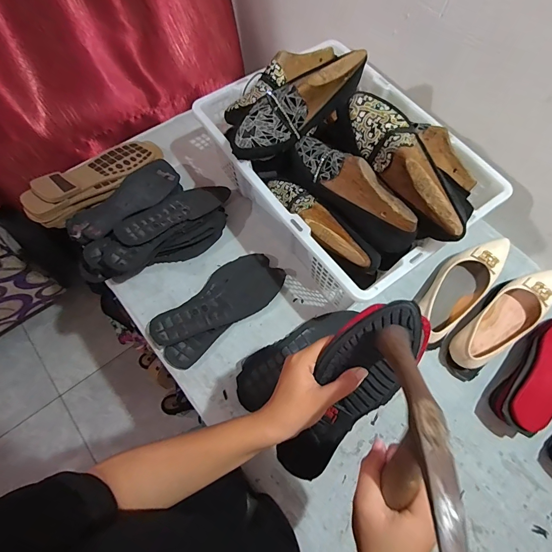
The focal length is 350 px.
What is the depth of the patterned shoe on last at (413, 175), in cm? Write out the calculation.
Opposite edges: (352, 96), (465, 234)
Real span: about 24.8 cm
Span in pixels = sqrt((465 - 352)^2 + (234 - 96)^2) = 178 px
Distance = focal length * real span / span in pixels = 350 * 24.8 / 178 = 48.8 cm
